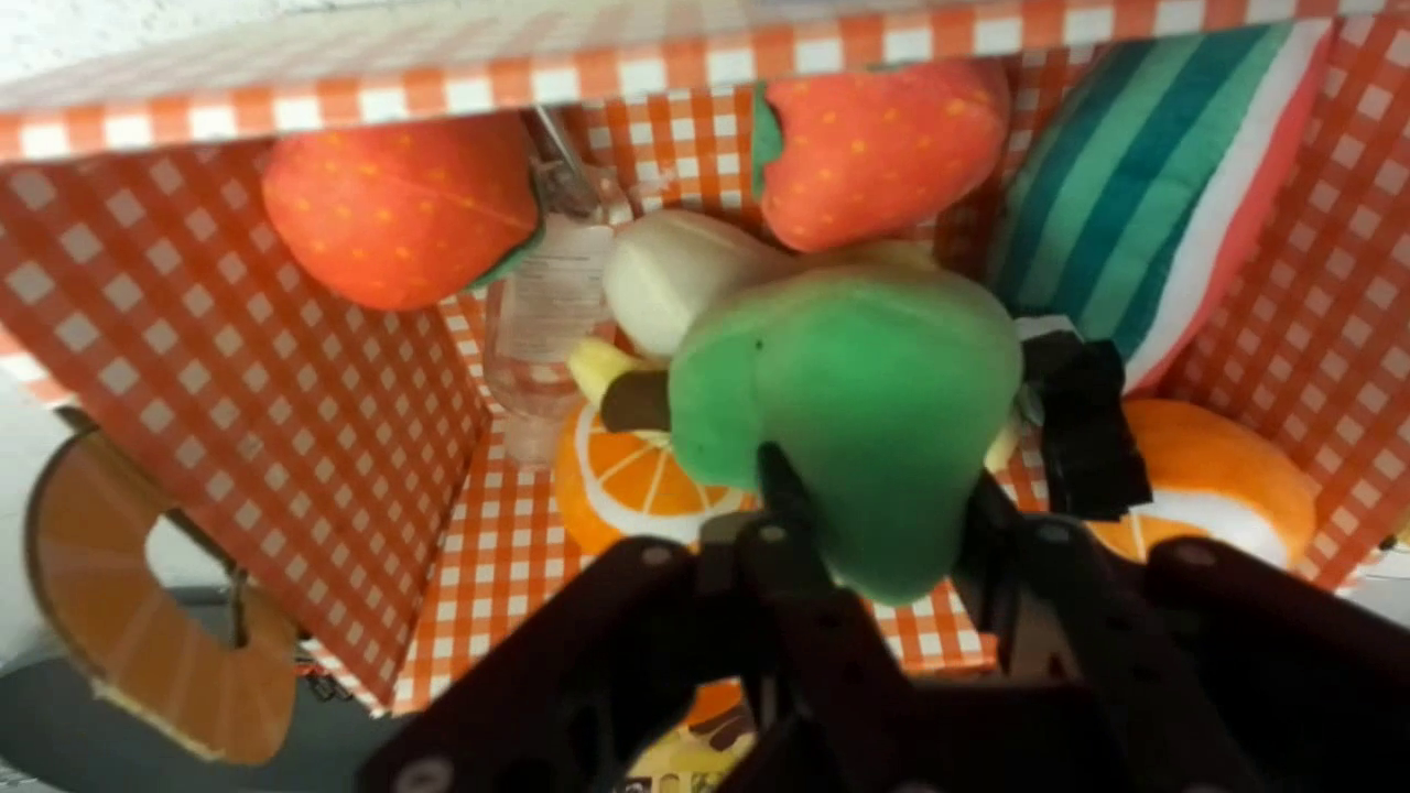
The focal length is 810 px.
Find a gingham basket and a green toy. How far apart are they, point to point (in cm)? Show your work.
Gingham basket: at (274, 340), depth: about 18.4 cm
Green toy: at (847, 380), depth: about 15.0 cm
Difference in the image plane: about 12.5 cm
Depth difference = 18.4 - 15.0 = 3.4 cm
Straight-line distance = sqrt(difference in the image plane^2 + depth difference^2) = sqrt(12.5^2 + 3.4^2) = 13.0 cm
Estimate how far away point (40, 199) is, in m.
0.13
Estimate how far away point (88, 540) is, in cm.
13.9
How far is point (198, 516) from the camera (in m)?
0.17
